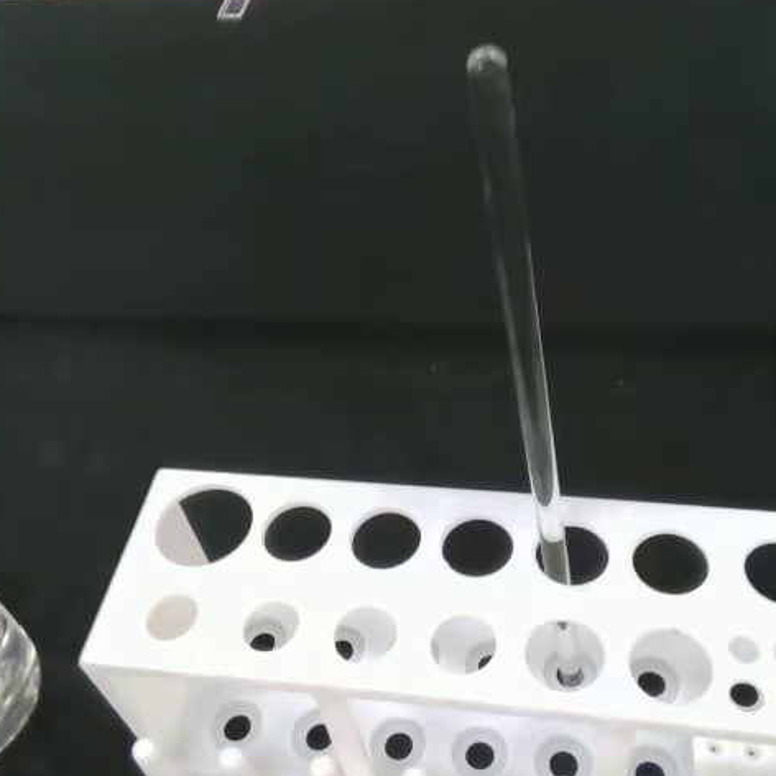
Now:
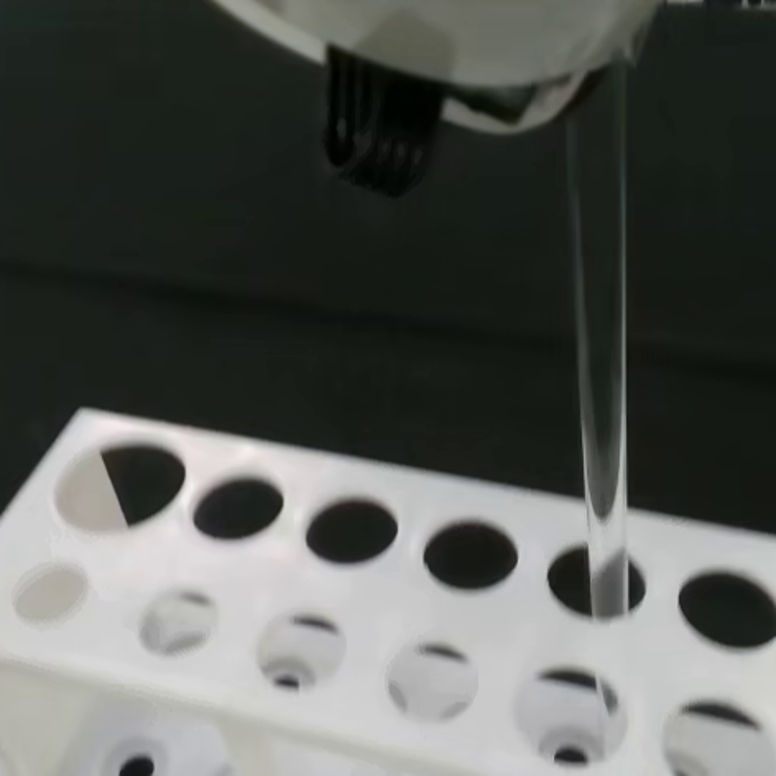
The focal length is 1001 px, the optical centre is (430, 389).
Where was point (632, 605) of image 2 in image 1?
[599, 570]
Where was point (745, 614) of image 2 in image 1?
[682, 563]
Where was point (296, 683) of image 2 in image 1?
[352, 650]
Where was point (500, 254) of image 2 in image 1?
[463, 256]
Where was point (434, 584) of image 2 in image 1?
[454, 573]
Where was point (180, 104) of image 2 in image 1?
[156, 142]
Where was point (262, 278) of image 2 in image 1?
[261, 304]
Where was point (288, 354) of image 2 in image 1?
[296, 372]
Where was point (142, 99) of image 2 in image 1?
[121, 141]
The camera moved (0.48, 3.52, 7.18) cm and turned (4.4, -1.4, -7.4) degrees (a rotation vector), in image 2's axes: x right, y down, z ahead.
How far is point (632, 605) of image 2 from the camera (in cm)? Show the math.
Same point in image 1: (599, 570)
Lens distortion: small
With the camera's turn undone = (599, 570) rotated by (-4.4, 1.4, 7.4) degrees = (597, 674)
Shift in y = 674 - 605 = 69 px
Pixels from centre = 674 - 389 = 285 px
Depth = (focal length × move down - pixels from centre × move ahead) / shift = (1001 × 3.52 - 285 × 7.18) / 69 = (3523.52 - 2046.3) / 69 = 1477.22 / 69 = 21.4 cm
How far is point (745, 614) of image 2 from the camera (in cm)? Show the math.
Same point in image 1: (682, 563)
Lens distortion: small
With the camera's turn undone = (682, 563) rotated by (-4.4, 1.4, 7.4) degrees = (683, 678)
Shift in y = 678 - 614 = 64 px
Pixels from centre = 678 - 389 = 289 px
Depth = (focal length × move down - pixels from centre × move ahead) / shift = (1001 × 3.52 - 289 × 7.18) / 64 = (3523.52 - 2075.02) / 64 = 1448.5 / 64 = 22.6 cm
